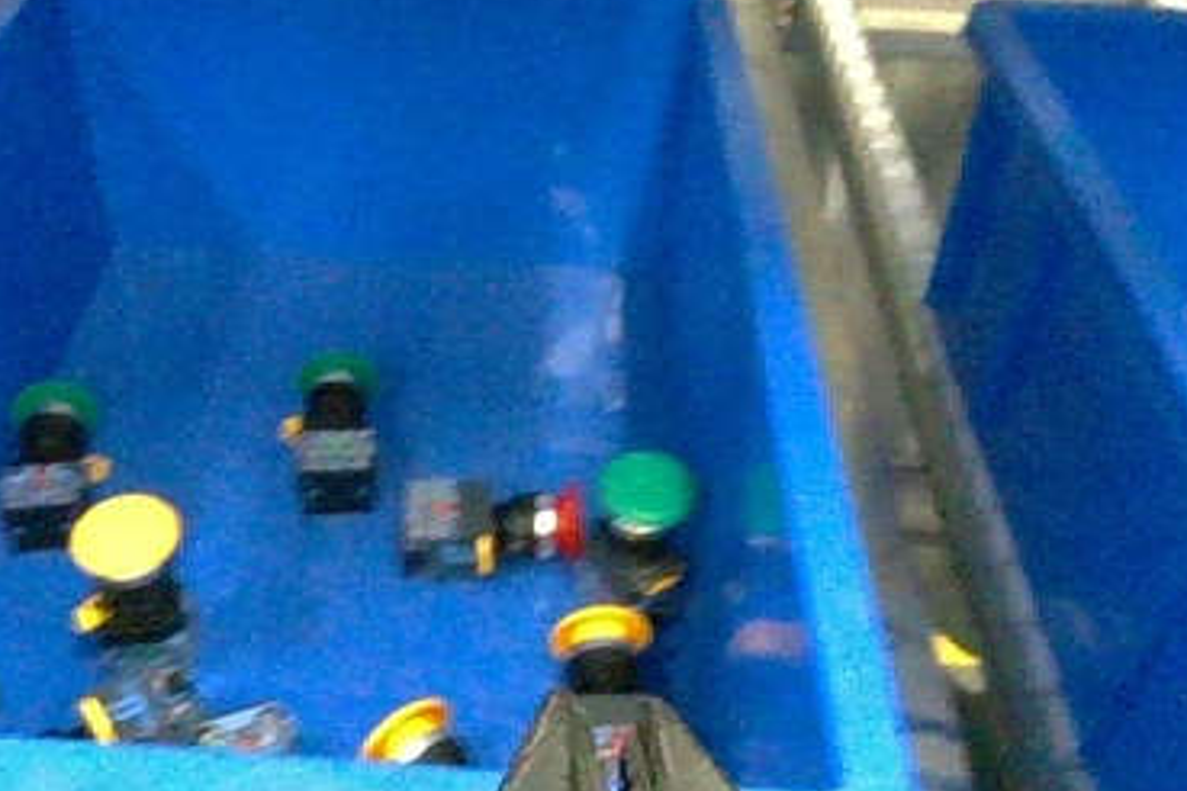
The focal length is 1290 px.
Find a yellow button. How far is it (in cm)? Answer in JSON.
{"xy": [123, 538], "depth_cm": 51.6}
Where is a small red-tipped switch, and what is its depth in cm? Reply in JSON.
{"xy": [500, 528], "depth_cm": 56.7}
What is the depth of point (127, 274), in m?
0.756
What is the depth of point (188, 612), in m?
0.529
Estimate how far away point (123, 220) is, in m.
0.765
